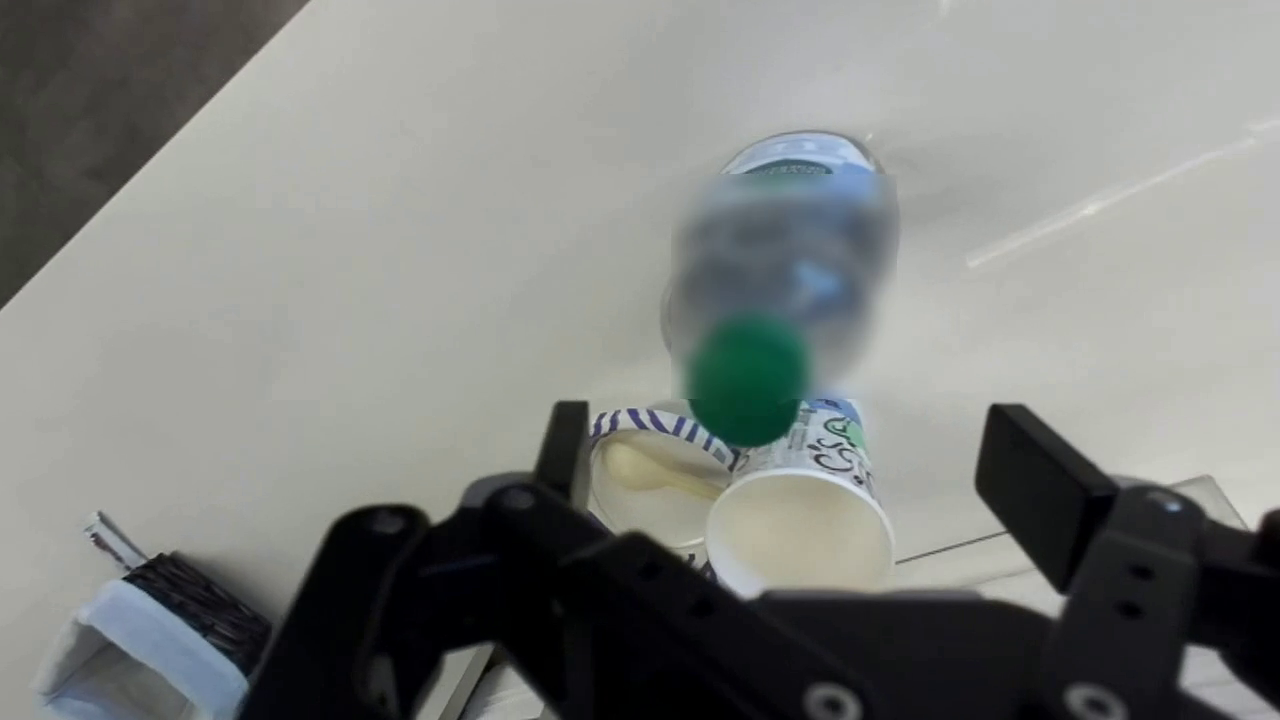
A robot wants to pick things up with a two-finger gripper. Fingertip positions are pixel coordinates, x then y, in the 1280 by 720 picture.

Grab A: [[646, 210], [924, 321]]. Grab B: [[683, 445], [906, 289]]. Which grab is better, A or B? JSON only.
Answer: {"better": "B", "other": "slips"}

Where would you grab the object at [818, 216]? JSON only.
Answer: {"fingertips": [[626, 274], [893, 376]]}

